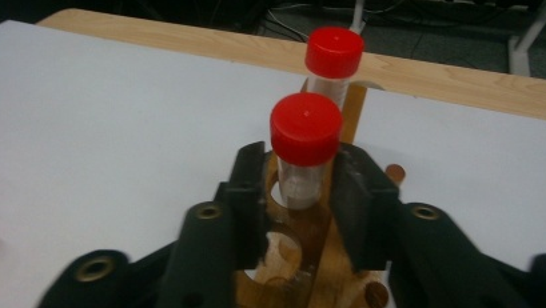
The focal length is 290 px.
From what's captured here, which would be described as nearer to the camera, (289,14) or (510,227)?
(510,227)

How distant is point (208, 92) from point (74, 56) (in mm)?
209

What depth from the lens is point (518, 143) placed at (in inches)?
9.37

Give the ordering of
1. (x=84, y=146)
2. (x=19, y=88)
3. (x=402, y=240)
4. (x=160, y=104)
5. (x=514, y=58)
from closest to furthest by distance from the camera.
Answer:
(x=402, y=240), (x=84, y=146), (x=160, y=104), (x=19, y=88), (x=514, y=58)

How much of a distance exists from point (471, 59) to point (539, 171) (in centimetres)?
144.6

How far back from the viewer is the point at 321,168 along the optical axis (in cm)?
7.8

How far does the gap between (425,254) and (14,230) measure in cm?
27.3

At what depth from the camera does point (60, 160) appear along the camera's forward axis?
253 mm

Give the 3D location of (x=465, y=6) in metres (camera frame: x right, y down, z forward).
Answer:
(1.109, -0.856, 1.665)

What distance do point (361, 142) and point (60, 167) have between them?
260mm

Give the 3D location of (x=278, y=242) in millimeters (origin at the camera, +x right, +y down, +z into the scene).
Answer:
(2, 29, 96)

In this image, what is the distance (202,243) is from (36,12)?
145.1 cm

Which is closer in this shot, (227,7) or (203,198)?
(203,198)

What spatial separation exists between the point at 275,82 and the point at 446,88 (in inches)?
7.36

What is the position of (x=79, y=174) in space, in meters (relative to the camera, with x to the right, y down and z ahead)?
(-0.164, 0.017, 0.242)

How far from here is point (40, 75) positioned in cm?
34.4

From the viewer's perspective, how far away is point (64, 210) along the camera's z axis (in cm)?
22.0

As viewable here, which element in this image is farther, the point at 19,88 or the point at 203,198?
the point at 19,88

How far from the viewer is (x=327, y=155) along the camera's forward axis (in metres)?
0.07

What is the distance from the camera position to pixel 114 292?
52 mm

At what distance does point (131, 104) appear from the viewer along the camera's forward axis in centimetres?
29.8

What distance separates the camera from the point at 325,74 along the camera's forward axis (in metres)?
0.11

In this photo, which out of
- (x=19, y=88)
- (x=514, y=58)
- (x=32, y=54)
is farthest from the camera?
(x=514, y=58)
